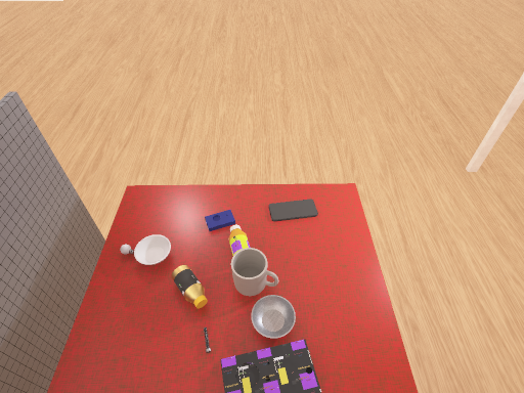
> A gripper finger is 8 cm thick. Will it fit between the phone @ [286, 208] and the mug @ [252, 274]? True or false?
true
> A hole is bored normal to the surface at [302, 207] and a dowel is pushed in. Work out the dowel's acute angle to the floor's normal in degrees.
0 degrees
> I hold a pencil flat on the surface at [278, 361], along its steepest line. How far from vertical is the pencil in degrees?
90 degrees
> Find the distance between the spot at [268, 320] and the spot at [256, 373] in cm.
12 cm
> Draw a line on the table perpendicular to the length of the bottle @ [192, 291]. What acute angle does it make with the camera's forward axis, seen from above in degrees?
52 degrees
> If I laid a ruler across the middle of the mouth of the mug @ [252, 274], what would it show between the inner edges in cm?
8 cm
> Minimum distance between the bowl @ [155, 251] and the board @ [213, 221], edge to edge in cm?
11 cm
